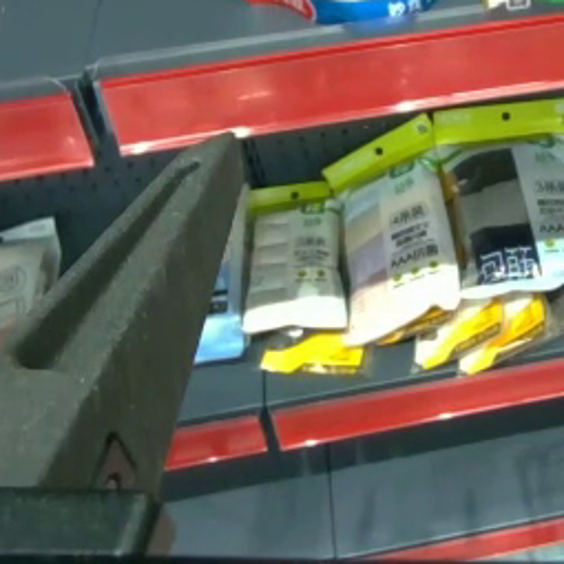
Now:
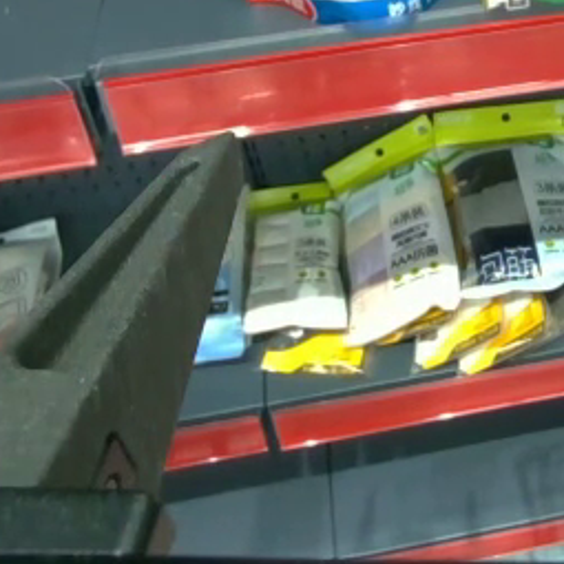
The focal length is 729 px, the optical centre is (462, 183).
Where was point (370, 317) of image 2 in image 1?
[369, 317]
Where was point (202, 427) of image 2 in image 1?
[201, 427]
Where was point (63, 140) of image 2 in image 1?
[61, 140]
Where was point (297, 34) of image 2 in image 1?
[296, 34]
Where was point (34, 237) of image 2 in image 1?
[32, 236]
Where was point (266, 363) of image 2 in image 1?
[265, 363]
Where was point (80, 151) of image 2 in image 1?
[79, 151]
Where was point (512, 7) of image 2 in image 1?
[512, 7]
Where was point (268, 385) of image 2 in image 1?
[268, 385]
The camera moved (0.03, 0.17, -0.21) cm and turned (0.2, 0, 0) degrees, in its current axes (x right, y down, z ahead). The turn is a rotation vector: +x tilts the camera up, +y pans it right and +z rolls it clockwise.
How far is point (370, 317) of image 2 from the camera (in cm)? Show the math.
Match in image 1: (369, 317)
Lens distortion: small
Without the rotation = (369, 317) rotated by (-0.2, 0, 0) degrees = (369, 320)
Parallax in y = 320 - 317 = 3 px, too small to triangulate
Depth ≈ 65.8 cm
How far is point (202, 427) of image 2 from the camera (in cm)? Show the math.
Match in image 1: (201, 427)
Lens distortion: small
Without the rotation = (201, 427) rotated by (-0.2, 0, 0) degrees = (201, 430)
Parallax in y = 430 - 427 = 3 px, too small to triangulate
Depth ≈ 65.1 cm
